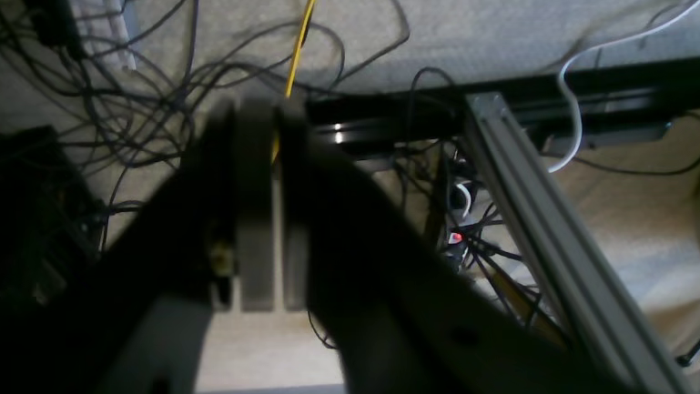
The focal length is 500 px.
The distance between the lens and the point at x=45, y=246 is 72 cm.
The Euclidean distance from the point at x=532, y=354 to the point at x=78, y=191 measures 93 cm.
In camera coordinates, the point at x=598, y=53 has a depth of 79 cm.
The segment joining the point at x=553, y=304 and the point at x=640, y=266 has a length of 88 cm.
